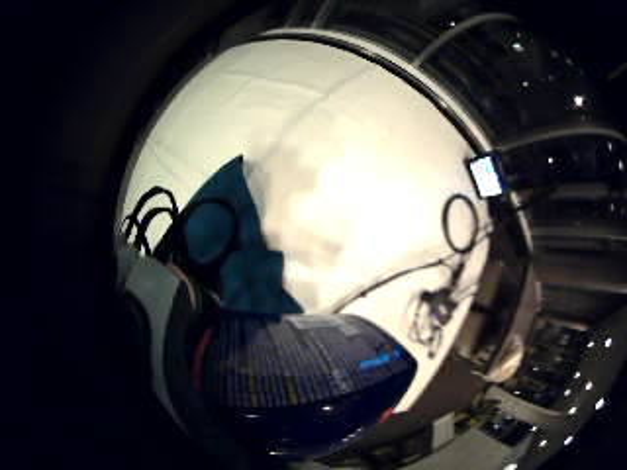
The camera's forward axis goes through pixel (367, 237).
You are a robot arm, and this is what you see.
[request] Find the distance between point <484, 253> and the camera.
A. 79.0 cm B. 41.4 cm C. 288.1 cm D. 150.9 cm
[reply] B
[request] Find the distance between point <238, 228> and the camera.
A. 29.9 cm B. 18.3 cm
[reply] B
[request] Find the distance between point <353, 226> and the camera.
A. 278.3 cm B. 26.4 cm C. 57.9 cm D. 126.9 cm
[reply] B
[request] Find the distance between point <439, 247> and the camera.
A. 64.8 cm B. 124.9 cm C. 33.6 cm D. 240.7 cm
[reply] C
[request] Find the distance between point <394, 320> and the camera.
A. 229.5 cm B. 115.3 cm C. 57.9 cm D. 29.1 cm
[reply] D
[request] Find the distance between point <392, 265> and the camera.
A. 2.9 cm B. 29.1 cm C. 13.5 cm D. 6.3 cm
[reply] B
